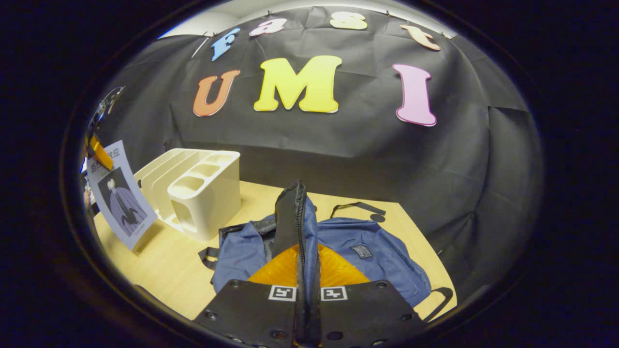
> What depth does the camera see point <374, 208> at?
57.9 cm
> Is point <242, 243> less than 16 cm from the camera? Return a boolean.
false
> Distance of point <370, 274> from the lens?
25.4 cm
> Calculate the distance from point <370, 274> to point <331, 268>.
23.3 cm
